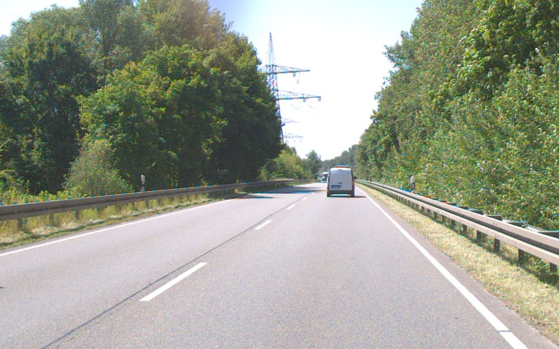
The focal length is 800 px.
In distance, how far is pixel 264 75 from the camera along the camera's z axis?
7447cm

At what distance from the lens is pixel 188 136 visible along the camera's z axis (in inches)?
1991

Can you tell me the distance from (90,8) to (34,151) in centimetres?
1192

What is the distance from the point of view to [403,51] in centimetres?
7321

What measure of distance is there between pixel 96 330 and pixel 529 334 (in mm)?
4145

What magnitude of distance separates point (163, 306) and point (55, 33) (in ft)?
186

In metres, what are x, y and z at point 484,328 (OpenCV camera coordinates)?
(2.00, 1.44, 7.74)

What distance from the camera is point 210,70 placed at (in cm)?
5114

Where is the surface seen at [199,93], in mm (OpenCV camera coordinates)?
(-4922, -4776, 50147)

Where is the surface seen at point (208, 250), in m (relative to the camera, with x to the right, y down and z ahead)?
(-1.35, 1.40, 15.70)

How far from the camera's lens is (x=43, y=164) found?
186 feet

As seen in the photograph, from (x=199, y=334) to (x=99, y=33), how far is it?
6156 cm

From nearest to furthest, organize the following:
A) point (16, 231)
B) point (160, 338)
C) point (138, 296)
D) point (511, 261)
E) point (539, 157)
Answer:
point (160, 338)
point (138, 296)
point (511, 261)
point (539, 157)
point (16, 231)

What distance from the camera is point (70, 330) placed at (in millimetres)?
7963

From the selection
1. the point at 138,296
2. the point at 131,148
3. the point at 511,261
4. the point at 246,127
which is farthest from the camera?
the point at 246,127

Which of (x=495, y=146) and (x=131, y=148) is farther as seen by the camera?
(x=131, y=148)

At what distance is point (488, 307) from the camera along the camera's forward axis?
886 centimetres

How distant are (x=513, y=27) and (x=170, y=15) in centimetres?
4530

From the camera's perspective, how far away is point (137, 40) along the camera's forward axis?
217ft

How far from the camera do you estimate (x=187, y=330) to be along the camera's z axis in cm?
794

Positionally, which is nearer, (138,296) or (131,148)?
(138,296)

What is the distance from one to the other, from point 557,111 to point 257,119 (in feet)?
160
